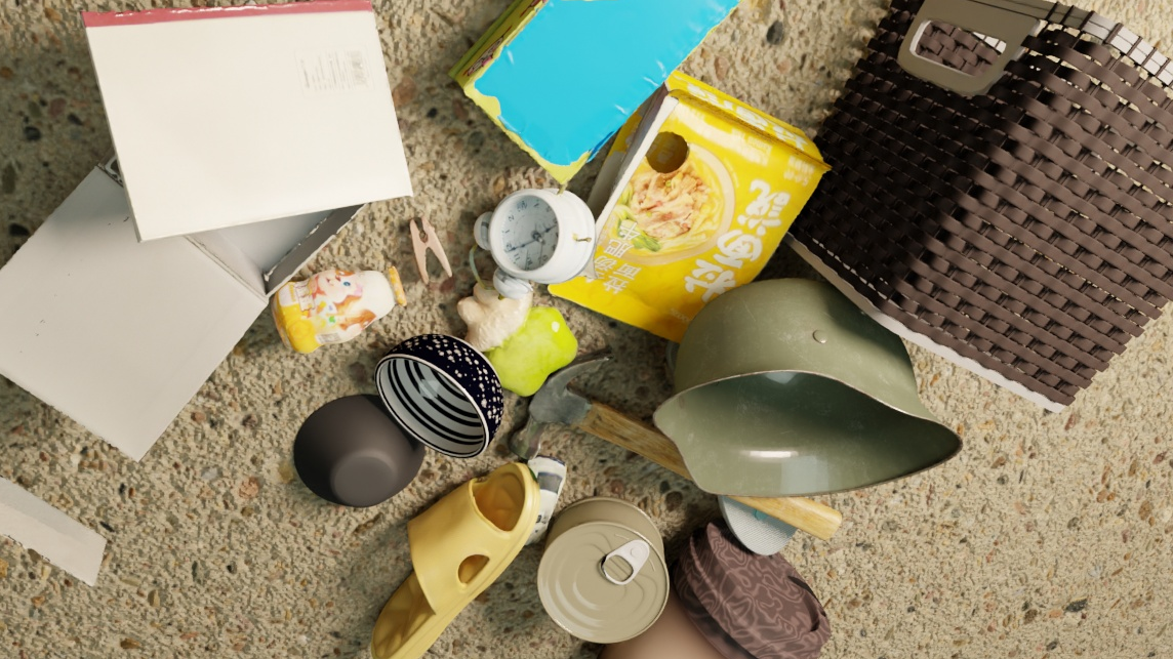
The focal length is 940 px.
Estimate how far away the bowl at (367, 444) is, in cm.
87.3
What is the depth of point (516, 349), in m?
0.833
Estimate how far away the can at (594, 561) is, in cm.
94.6
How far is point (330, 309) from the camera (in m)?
0.766
